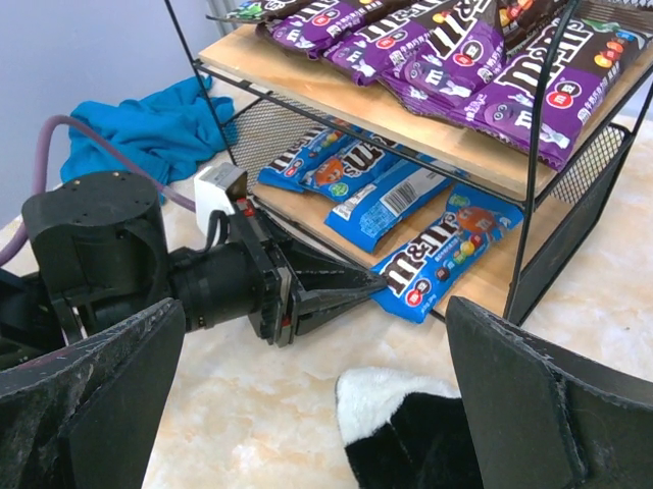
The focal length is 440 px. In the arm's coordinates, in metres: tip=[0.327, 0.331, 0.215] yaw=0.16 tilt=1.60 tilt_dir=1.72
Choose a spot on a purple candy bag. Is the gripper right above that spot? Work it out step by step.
Purple candy bag: at (379, 46)
Going straight down, the gripper lands at: (373, 465)
Offset right in the picture: about 0.037 m
Offset up in the picture: about 0.192 m
Picture right, in the arm's axes = (cos(yaw), sin(yaw)) = (cos(0.16), sin(0.16)) = (0.987, 0.159)
Picture up, in the arm's axes = (-sin(yaw), cos(yaw)) = (-0.159, 0.987)
Move = offset right * picture right + offset up * picture up = 0.037 * (0.987, 0.159) + 0.192 * (-0.159, 0.987) = (0.006, 0.195) m
New position = tip + move = (0.327, 0.331) + (0.006, 0.195) = (0.333, 0.526) m
Distance to move = sqrt(0.006^2 + 0.195^2) = 0.195 m
Lined up (within 0.02 m)? 0.195 >= 0.02, so no
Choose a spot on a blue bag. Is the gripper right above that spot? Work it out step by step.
Blue bag: at (406, 187)
Going straight down, the gripper lands at: (373, 465)
Offset right in the picture: about 0.050 m
Offset up in the picture: about 0.219 m
Picture right, in the arm's axes = (cos(yaw), sin(yaw)) = (cos(0.16), sin(0.16)) = (0.987, 0.159)
Picture up, in the arm's axes = (-sin(yaw), cos(yaw)) = (-0.159, 0.987)
Move = offset right * picture right + offset up * picture up = 0.050 * (0.987, 0.159) + 0.219 * (-0.159, 0.987) = (0.015, 0.224) m
New position = tip + move = (0.327, 0.331) + (0.015, 0.224) = (0.342, 0.555) m
Distance to move = sqrt(0.015^2 + 0.224^2) = 0.225 m
Lined up (within 0.02 m)? 0.225 >= 0.02, so no
